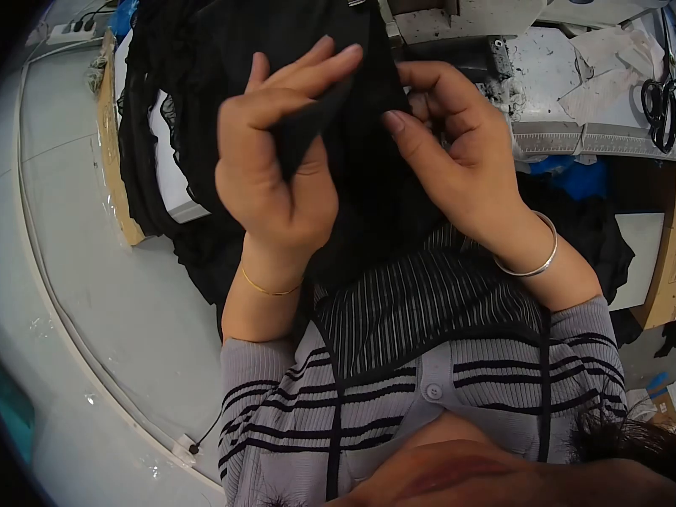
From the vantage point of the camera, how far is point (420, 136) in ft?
0.460

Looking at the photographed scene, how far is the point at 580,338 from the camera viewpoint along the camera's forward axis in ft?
0.502

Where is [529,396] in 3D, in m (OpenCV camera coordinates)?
(0.136, 0.106, 0.129)

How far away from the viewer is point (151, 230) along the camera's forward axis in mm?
472

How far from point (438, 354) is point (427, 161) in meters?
0.139

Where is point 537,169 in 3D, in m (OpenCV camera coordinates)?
(0.636, -0.274, 0.624)

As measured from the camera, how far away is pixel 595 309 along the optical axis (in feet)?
0.544

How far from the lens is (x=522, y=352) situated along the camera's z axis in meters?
0.159

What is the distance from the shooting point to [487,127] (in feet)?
0.372

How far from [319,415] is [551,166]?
3.024 feet

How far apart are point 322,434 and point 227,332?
0.596ft

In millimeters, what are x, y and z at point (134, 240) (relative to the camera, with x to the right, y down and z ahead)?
(-527, -33, 518)

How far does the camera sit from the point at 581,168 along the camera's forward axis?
0.551 metres

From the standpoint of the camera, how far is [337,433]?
0.516 feet

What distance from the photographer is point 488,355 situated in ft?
0.549
